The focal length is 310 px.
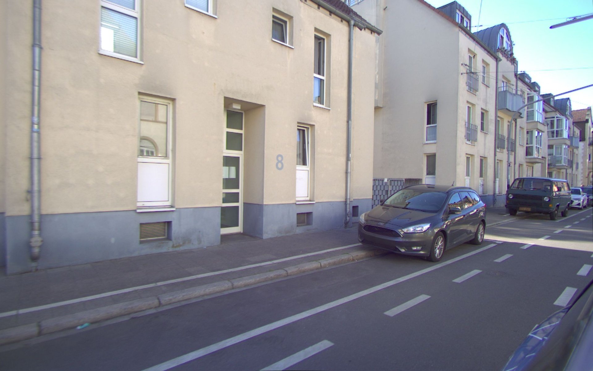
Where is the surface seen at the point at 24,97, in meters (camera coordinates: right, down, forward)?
(-4.18, -1.26, 4.78)

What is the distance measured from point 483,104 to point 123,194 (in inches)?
747

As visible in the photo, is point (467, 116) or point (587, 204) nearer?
point (467, 116)

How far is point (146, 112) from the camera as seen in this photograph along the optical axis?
243 inches

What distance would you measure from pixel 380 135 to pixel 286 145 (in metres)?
12.2

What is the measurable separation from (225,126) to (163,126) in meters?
2.02

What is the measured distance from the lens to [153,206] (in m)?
6.16

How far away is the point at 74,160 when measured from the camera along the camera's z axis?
5210 millimetres

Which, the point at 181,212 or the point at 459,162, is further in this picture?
the point at 459,162

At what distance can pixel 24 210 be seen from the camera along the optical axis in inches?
189

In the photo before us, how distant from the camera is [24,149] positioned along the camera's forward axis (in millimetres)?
4785

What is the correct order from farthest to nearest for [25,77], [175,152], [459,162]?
[459,162]
[175,152]
[25,77]

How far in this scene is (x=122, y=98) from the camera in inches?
221

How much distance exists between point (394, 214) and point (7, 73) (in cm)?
703

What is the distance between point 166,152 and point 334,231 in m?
4.96

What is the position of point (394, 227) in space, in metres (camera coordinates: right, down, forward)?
(2.03, 0.88, 6.12)

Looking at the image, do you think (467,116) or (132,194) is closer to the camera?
(132,194)

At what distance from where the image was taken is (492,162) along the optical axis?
18.7m

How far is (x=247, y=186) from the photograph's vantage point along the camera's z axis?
8.40 meters

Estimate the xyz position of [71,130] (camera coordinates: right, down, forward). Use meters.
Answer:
(-3.72, -0.84, 5.17)

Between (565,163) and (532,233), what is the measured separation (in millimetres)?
30525

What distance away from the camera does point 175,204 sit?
6319 mm

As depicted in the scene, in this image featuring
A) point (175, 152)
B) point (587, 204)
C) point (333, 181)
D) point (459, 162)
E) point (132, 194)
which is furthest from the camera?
point (587, 204)
